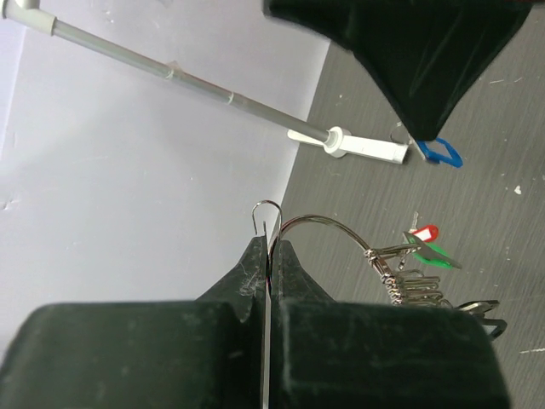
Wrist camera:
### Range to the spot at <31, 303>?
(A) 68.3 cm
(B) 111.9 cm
A

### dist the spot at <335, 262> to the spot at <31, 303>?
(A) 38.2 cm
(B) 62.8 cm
B

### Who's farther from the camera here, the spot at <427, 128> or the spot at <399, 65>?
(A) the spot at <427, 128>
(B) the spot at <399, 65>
A

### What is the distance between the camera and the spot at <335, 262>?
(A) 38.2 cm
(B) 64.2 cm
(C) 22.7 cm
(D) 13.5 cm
B

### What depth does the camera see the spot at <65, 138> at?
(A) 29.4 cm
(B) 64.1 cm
B

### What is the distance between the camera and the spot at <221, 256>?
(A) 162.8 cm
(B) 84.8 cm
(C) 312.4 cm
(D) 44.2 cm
B

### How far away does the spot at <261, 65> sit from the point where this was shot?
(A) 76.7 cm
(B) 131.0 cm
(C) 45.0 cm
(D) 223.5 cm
A

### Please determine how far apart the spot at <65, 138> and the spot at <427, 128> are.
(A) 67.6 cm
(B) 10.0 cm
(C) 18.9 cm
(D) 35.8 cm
A

